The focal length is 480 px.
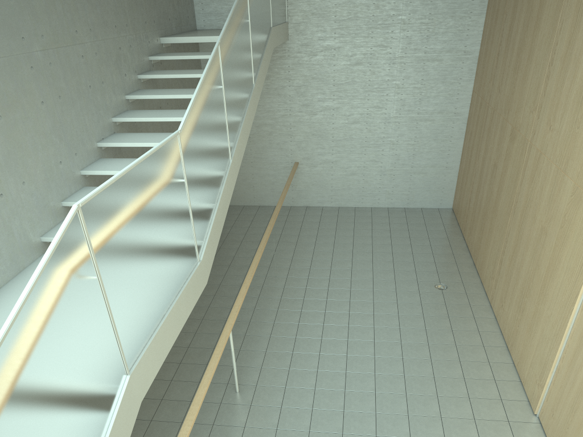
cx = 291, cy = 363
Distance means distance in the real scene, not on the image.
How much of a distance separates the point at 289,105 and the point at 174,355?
5.57 m

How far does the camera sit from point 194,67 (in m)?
8.20

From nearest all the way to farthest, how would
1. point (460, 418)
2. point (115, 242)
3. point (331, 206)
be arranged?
point (115, 242) < point (460, 418) < point (331, 206)

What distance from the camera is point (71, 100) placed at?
4.76 metres

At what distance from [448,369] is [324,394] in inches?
57.4

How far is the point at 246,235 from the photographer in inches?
342

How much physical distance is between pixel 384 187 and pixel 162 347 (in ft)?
24.3

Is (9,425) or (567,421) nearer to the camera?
(9,425)

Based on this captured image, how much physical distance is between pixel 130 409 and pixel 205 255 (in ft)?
5.90

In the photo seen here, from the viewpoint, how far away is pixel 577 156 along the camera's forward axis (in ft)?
13.6

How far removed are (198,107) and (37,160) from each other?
160 centimetres

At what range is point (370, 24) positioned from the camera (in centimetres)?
785

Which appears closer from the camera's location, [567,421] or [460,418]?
[567,421]

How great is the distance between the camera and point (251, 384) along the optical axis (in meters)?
5.34

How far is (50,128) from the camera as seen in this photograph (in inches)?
176

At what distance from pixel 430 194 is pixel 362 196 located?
1309mm

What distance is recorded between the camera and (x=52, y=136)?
4.49 meters

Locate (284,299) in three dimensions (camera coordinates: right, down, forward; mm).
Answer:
(-100, -896, 6808)

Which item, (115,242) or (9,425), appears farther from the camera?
(115,242)

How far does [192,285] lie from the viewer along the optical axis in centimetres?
387

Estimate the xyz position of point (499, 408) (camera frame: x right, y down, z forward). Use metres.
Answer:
(2.11, 0.46, 4.92)

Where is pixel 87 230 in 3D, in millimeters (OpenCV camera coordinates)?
(-990, -645, 2353)

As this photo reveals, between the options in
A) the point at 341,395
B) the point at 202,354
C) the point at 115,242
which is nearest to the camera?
the point at 115,242
